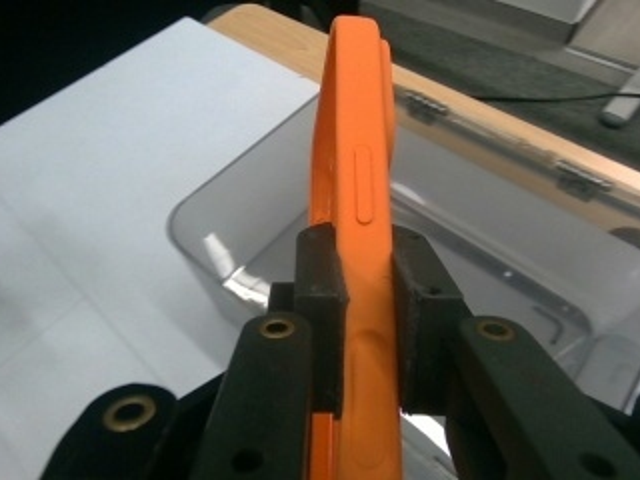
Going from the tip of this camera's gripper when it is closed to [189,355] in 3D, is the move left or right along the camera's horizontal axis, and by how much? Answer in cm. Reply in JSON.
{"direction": "left", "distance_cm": 9.9}

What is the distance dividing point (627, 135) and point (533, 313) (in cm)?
123.9

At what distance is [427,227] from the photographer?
346 mm

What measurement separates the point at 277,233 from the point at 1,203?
10.19 inches

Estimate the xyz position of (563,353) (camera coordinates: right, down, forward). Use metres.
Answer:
(0.160, 0.074, 0.286)

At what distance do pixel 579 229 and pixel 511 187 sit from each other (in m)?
0.061

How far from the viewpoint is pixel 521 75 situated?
1.431 metres

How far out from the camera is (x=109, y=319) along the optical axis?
0.320 meters

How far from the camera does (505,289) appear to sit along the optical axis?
31.3 cm

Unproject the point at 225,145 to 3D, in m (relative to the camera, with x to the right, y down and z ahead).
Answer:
(-0.090, -0.090, 0.412)

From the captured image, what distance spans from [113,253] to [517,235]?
1.055 ft

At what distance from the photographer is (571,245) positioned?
0.330 metres

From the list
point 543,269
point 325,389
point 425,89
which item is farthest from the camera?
point 425,89

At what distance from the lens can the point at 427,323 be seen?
0.070 metres

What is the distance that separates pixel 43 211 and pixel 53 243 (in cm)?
4.0

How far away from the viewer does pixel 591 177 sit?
0.238 m

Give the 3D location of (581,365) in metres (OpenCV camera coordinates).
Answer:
(0.169, 0.081, 0.281)

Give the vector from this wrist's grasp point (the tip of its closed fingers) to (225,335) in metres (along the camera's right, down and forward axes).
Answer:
(-0.075, 0.061, 0.195)

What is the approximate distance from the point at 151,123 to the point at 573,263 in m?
0.399

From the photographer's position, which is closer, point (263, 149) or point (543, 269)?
point (263, 149)

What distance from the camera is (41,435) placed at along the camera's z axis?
27.7 centimetres

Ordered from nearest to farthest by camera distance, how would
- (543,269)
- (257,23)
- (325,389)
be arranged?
1. (325,389)
2. (543,269)
3. (257,23)

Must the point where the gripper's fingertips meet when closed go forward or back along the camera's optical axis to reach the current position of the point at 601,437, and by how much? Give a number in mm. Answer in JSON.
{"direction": "back", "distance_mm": 65}

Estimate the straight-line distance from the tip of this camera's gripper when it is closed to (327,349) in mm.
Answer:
43

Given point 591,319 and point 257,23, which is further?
point 257,23

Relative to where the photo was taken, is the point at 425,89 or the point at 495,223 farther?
the point at 425,89

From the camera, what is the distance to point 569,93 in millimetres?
1368
